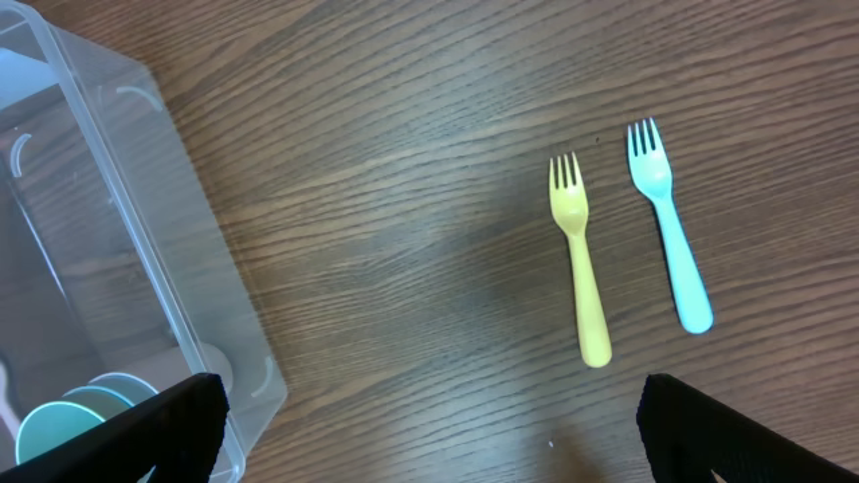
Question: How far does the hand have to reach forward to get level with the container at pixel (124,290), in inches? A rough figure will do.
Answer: Roughly 10 in ahead of the tips.

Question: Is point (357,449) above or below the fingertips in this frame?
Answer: In the frame, point (357,449) is below the fingertips.

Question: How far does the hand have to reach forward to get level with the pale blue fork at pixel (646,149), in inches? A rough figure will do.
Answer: Roughly 9 in ahead of the tips.

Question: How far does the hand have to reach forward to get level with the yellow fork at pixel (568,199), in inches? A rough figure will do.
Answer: Roughly 9 in ahead of the tips.

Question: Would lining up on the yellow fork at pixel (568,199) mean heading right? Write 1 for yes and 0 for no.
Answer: 1

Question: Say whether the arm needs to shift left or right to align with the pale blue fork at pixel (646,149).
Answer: Confirmed: right.

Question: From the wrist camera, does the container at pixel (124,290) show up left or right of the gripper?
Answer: I'd say left.

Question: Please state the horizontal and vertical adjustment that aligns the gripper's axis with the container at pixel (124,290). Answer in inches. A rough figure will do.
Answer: Move the gripper 10 in left and 5 in down.

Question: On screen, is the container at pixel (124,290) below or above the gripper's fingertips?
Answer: The container at pixel (124,290) appears above the gripper's fingertips in the image.

